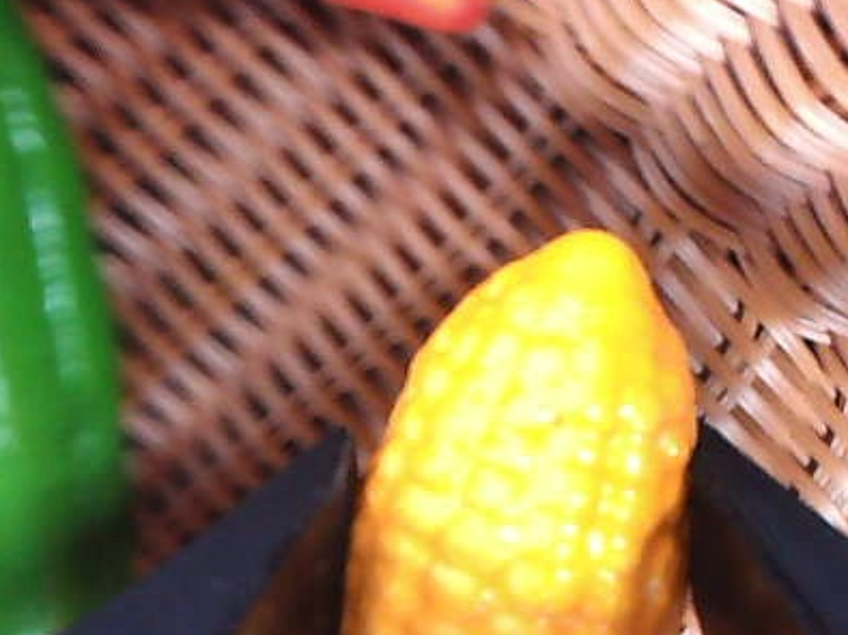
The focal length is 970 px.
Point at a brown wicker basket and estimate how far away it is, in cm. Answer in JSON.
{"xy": [784, 52], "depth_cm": 11.1}
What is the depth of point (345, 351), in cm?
15.0
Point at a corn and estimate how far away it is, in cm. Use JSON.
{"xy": [515, 580], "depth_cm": 8.8}
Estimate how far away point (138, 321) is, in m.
0.15
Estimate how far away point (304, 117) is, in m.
0.15
